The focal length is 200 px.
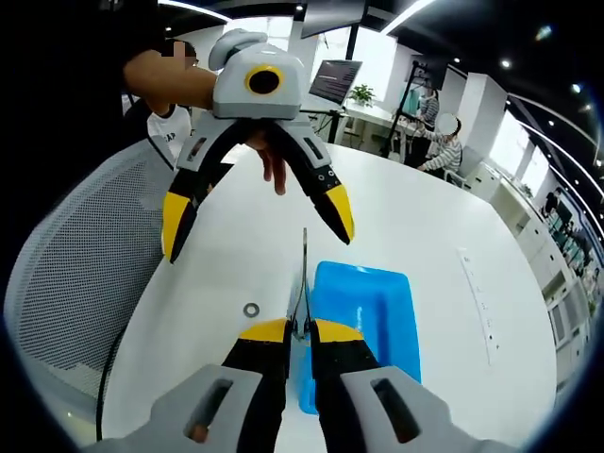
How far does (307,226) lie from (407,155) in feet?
7.274

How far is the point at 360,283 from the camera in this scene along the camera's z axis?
0.247 m

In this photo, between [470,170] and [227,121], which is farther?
[470,170]

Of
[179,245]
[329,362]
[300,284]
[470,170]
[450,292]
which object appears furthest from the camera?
[470,170]

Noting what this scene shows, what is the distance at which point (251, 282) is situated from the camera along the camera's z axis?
0.252 metres

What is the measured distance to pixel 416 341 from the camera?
0.543 feet

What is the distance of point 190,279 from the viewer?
9.20 inches

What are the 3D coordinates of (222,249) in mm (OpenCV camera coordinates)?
(-122, 28, 281)

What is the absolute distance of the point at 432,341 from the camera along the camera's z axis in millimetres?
216

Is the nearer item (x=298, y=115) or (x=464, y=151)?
(x=298, y=115)

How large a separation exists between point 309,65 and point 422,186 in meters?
3.783

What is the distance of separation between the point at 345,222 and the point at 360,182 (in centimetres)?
38.0

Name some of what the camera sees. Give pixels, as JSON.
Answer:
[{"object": "tweezers", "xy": [305, 265]}]

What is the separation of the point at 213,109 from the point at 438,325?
0.397 m

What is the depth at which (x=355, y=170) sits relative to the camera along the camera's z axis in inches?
21.97

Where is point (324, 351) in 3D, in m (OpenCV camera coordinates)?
(0.009, 0.052, 0.074)

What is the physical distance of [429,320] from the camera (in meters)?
0.241

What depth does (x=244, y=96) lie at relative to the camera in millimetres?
127
